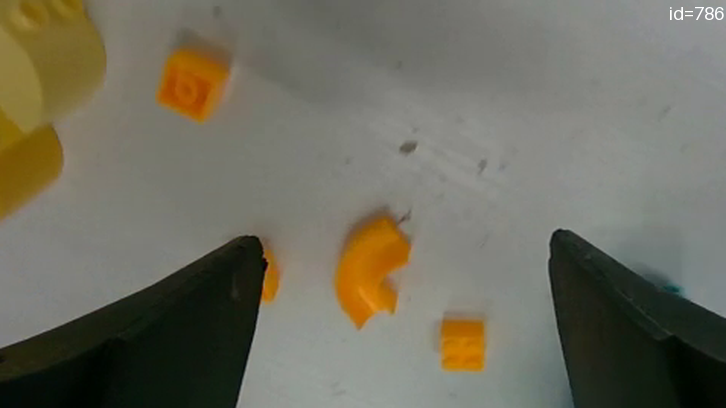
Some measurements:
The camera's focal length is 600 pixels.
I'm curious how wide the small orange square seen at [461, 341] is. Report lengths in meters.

0.017m

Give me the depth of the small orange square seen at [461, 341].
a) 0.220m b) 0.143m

a)

